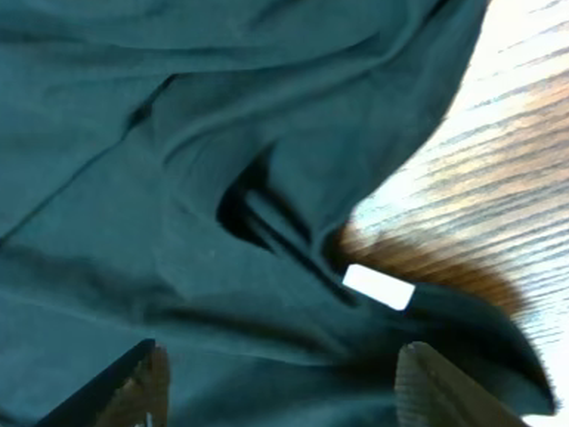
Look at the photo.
what depth is point (281, 389) at
Tell me briefly.
=> 25.5 cm, roughly.
Looking at this photo, what's the depth of point (384, 219)? Tell me briefly.
=> About 21.7 cm from the camera.
Now determine: point (485, 28) or the white tag, which is farther from the camera? Tell me briefly. Answer "absent" if you can't see it.
=> It's the white tag.
